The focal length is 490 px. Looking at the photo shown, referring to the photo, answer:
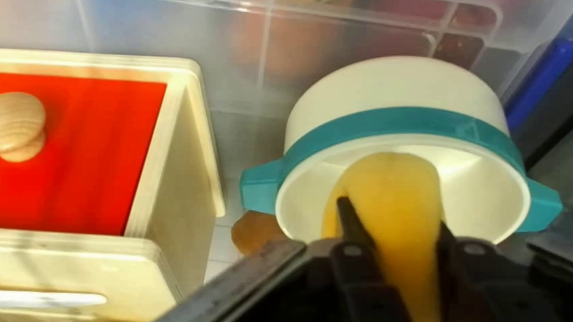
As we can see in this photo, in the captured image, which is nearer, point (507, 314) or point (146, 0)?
point (507, 314)

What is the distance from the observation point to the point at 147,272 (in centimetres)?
19.9

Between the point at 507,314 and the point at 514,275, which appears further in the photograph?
the point at 514,275

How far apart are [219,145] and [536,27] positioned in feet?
0.611

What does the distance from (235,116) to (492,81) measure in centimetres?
14.2

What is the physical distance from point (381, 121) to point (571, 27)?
10.7 centimetres

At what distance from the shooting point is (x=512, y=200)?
224mm

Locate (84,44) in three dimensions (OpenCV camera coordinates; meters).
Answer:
(-0.103, -0.059, 0.257)

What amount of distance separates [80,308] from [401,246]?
17.3 centimetres

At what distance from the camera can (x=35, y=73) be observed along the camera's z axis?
0.260 meters

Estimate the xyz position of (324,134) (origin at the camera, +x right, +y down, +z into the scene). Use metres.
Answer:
(0.016, -0.011, 0.212)

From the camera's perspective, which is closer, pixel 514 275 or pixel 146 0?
pixel 514 275

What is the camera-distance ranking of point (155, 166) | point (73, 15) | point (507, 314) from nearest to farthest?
1. point (507, 314)
2. point (155, 166)
3. point (73, 15)

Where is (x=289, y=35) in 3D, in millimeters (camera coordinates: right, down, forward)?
(1, -61, 241)

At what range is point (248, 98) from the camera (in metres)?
0.279

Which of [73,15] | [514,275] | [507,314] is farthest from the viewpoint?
[73,15]

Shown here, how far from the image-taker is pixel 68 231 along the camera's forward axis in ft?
0.664

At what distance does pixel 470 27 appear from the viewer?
0.229 metres

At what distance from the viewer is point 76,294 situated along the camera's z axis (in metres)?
0.220

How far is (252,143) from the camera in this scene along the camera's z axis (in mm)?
308

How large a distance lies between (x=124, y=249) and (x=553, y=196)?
19.8cm

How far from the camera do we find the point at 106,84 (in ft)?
0.838

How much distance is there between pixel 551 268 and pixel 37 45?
0.834 ft
